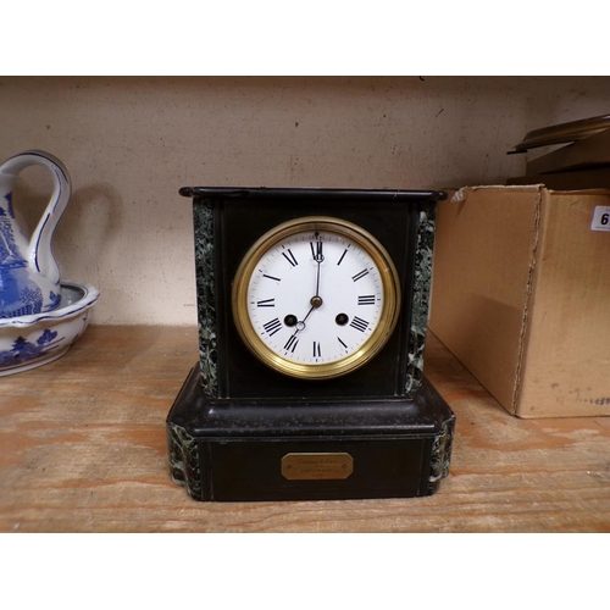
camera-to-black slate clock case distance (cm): 48
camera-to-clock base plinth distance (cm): 47
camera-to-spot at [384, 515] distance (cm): 46
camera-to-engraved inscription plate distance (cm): 47
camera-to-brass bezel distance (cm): 49
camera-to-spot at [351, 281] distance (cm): 48
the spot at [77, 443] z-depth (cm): 53
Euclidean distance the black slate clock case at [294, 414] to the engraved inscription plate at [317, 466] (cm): 5
